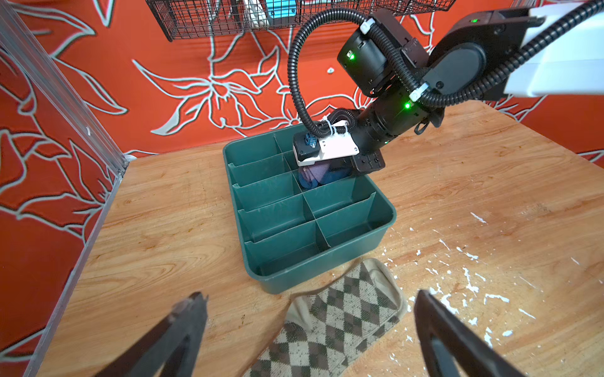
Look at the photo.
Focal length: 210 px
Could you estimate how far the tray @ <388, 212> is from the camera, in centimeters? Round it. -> 34 centimetres
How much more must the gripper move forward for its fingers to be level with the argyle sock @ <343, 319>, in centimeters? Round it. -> 12 centimetres
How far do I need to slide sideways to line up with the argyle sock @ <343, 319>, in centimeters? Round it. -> 5 centimetres to the right
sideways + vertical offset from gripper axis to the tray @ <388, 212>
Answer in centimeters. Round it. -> 14 centimetres to the right and 11 centimetres down
